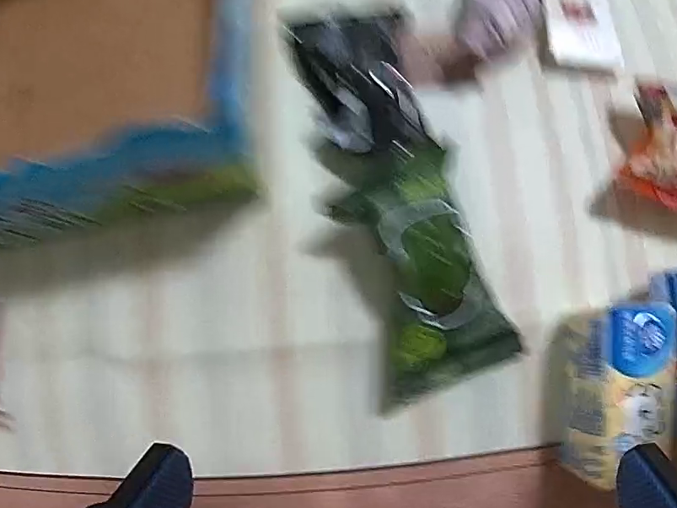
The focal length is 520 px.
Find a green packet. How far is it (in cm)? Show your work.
Pixel: (448, 328)
Opposite edges: (374, 169), (458, 379)
Span in the image = sqrt((458 - 374)^2 + (379 - 169)^2) = 226 px
True span: about 12.0 cm
Depth = focal length * true span / span in the image = 520 * 12.0 / 226 = 27.6 cm
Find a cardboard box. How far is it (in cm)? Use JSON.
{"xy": [54, 70], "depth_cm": 29.3}
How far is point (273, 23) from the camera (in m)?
0.31
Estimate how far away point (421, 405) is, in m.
0.29
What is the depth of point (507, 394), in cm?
29.3
